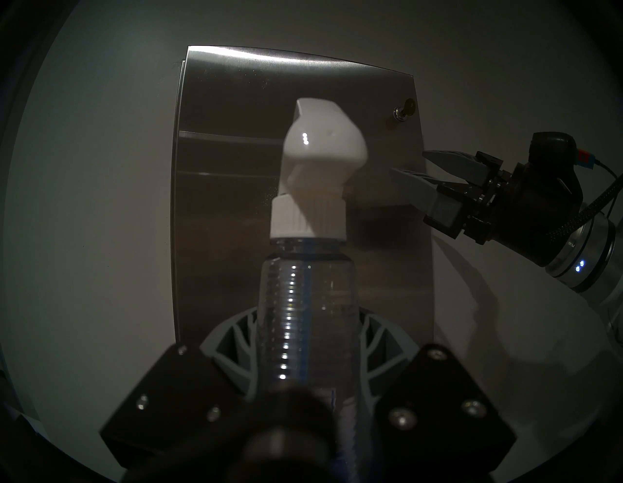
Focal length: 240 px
How much distance separates the camera from the steel dispenser near 223,168 (centimeters)? 24.1 cm.
Which is farther out, the surface at 469,209 or the key lock near 403,113? The key lock near 403,113.
Is it the case that the surface at 313,300 lies farther from the camera than the surface at 135,116? Nope.
Camera distance of the surface at 303,228 (centimeters)? 9.5 cm.
Answer this for the image: the wall near 101,202 closer to the camera than the surface at 460,304? Yep.
Say the depth of the surface at 391,72. Measure in centimeters. 29.7 cm.
